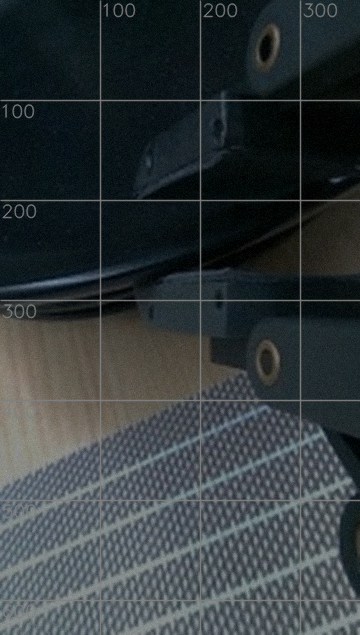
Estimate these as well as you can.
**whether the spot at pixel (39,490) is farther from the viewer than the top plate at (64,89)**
No

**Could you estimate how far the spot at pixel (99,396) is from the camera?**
172 mm

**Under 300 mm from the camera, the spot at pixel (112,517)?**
Yes

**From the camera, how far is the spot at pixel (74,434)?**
169 mm

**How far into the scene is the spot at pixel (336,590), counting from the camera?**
124 mm

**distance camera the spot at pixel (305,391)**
66 mm

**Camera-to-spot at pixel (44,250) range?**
151 mm

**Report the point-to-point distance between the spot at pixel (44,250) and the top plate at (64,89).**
79 mm

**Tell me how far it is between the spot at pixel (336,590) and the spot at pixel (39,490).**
86 mm

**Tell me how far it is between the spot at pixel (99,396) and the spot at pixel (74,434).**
14 mm

